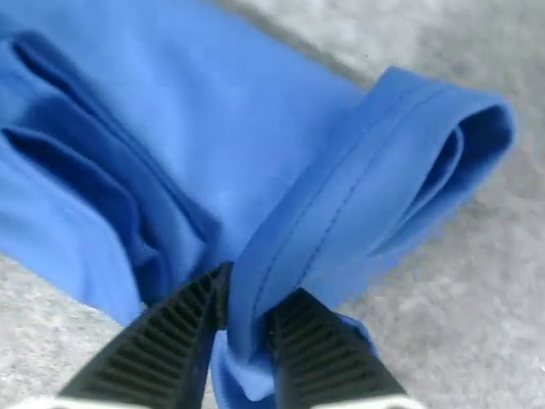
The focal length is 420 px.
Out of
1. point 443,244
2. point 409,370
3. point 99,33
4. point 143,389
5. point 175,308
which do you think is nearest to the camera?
point 143,389

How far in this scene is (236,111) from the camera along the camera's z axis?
0.15 meters

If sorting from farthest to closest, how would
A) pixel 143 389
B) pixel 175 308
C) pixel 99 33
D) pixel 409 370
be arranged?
pixel 409 370 > pixel 99 33 > pixel 175 308 > pixel 143 389

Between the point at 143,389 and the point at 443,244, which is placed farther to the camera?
the point at 443,244

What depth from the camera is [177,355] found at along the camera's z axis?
0.302 feet

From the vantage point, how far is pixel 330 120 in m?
0.15

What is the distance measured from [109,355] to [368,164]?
0.245 feet

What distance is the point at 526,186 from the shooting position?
0.592ft

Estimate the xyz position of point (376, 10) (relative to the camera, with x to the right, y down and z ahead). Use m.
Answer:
(0.038, -0.070, 0.154)

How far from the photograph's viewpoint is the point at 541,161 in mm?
176

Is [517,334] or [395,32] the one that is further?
[517,334]

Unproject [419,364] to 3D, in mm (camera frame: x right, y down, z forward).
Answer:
(77, 84, 221)

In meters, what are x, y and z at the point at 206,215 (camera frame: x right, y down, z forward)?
(-0.026, 0.004, 0.166)

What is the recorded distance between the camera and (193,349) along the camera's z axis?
9.4 centimetres

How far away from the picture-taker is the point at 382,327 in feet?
0.70

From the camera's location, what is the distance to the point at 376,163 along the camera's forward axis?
108 millimetres

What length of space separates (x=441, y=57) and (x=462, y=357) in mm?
151

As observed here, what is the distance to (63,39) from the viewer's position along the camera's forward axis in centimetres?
14.6

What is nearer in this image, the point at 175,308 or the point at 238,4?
the point at 175,308

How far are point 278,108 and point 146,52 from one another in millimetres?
49

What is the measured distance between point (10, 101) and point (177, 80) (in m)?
0.06

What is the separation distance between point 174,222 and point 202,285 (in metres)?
0.05

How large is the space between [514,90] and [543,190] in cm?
4.7
